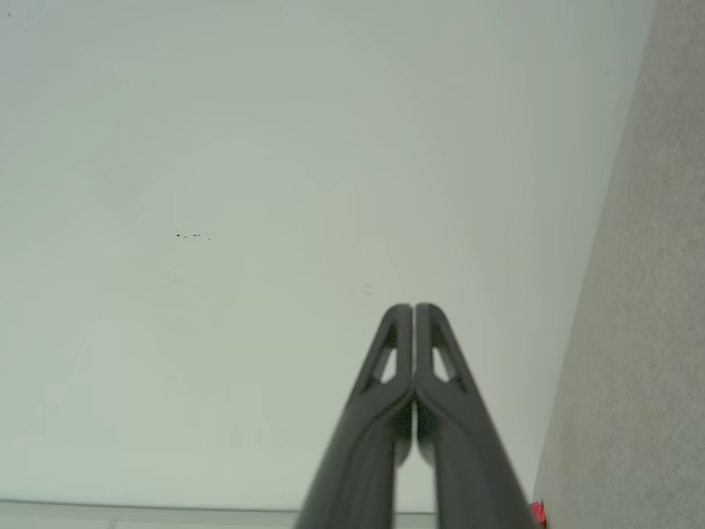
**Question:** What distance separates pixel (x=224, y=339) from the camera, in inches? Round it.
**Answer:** Around 24 in.

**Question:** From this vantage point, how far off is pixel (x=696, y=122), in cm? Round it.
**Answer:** 22 cm from the camera.

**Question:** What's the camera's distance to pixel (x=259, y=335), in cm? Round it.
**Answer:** Roughly 61 cm from the viewpoint.

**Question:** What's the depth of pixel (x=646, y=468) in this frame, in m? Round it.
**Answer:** It's about 0.26 m away.

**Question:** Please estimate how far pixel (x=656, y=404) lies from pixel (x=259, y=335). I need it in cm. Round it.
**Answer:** It's about 45 cm.

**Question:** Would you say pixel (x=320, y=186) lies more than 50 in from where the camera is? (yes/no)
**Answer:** No

